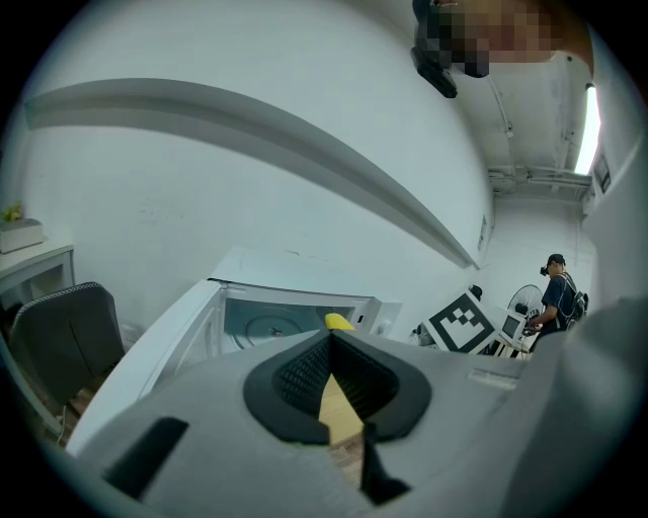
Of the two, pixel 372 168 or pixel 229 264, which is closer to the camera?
pixel 229 264

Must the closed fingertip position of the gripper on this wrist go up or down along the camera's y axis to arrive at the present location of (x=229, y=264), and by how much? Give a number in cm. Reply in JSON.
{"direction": "up", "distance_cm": 3.9}

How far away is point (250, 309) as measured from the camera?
47.7 cm

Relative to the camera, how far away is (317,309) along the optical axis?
0.516 meters

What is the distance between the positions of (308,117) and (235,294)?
0.624 metres

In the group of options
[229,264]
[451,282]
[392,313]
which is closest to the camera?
[229,264]

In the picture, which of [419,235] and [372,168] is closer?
[372,168]

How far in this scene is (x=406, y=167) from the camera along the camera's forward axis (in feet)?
2.328

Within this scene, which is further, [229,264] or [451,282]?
[451,282]

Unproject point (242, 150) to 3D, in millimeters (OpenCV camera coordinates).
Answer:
(-346, -443, 504)

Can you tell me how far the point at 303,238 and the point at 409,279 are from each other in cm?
99.3

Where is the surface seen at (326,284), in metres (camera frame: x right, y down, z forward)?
(-0.001, 0.063, 0.353)

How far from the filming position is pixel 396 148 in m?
0.653

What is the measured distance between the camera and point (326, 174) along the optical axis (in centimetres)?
68.6

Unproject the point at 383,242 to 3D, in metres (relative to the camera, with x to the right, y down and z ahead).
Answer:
(0.365, -0.101, 0.951)

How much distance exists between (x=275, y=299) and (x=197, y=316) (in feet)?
0.463

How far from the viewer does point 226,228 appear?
55.4cm

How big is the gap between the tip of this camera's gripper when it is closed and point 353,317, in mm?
274

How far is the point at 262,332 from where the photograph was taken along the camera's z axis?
40.6cm

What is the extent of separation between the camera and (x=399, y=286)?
1158 mm

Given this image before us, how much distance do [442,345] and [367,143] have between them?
0.755 metres

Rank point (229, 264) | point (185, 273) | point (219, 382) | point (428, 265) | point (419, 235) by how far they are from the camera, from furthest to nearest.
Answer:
point (428, 265) > point (419, 235) > point (185, 273) > point (229, 264) > point (219, 382)

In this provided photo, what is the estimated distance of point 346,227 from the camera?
803 mm

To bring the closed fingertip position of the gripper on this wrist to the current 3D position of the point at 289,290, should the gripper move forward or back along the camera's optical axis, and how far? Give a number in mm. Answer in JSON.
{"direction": "forward", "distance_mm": 157}

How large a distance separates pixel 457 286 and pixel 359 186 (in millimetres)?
2350

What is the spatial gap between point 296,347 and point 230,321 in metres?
0.429

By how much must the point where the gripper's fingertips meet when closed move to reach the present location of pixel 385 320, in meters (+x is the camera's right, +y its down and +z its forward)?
(0.146, 0.112, 0.262)
